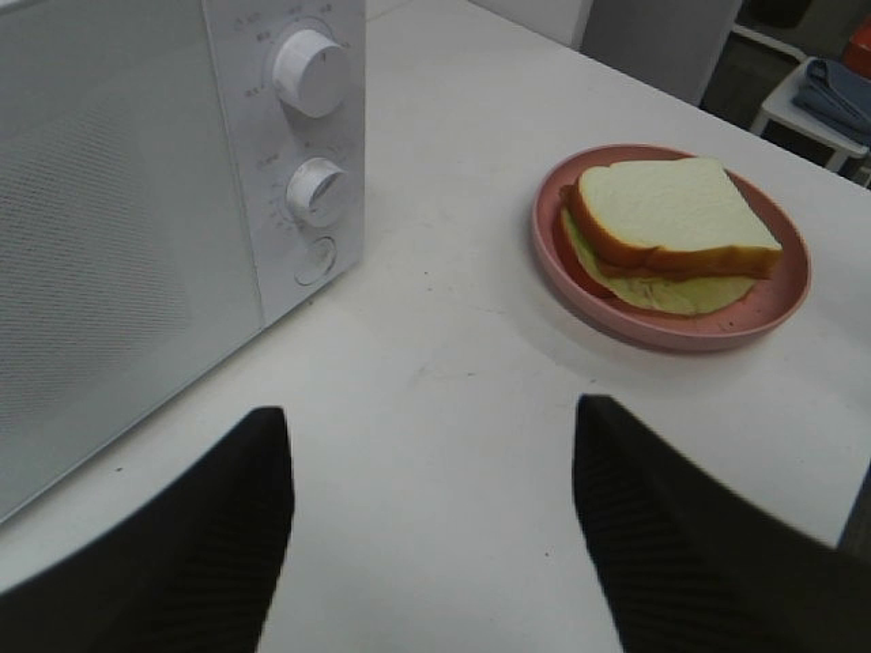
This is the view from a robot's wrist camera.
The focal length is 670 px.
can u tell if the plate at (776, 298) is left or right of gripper Right.
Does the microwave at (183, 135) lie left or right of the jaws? Left.
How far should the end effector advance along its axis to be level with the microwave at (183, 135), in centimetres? About 19.6 centimetres.
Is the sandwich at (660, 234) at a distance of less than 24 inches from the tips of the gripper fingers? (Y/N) Y.
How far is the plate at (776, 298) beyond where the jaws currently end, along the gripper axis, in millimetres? About 322 millimetres.
